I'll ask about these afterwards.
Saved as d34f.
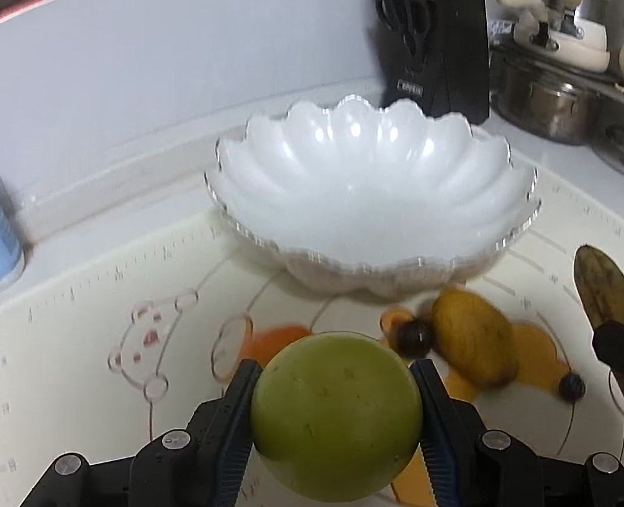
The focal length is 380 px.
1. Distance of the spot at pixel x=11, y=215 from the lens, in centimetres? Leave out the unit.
32.5
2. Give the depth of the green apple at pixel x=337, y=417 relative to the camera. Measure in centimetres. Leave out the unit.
8.2
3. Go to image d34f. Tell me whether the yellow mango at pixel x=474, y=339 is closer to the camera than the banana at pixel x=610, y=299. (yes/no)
no
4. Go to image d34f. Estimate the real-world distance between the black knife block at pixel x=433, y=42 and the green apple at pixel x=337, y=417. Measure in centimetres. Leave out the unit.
45.8
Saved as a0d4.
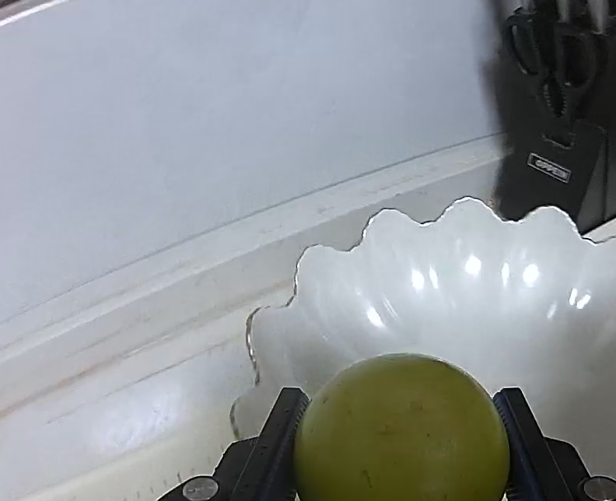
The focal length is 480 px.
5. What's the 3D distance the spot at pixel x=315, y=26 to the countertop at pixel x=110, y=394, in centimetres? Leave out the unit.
29.1
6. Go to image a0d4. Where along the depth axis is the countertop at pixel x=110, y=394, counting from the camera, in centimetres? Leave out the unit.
31.6
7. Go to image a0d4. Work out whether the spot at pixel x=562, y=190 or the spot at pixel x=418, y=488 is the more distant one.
spot at pixel x=562, y=190
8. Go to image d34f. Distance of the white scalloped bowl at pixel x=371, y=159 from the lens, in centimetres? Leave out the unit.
40.9
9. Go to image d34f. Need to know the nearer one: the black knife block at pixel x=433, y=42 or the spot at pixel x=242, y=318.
spot at pixel x=242, y=318
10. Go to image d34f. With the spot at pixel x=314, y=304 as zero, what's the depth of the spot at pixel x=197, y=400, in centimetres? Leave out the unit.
-5.8
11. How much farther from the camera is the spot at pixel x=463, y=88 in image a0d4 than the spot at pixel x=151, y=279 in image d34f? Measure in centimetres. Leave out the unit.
7.8
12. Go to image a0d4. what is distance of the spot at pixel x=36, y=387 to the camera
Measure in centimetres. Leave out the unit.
31.5
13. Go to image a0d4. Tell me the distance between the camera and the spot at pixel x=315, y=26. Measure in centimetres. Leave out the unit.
29.9
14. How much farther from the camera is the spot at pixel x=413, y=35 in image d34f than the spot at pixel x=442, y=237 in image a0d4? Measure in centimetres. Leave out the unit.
8.4
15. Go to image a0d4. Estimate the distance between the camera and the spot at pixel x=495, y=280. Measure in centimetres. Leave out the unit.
31.2
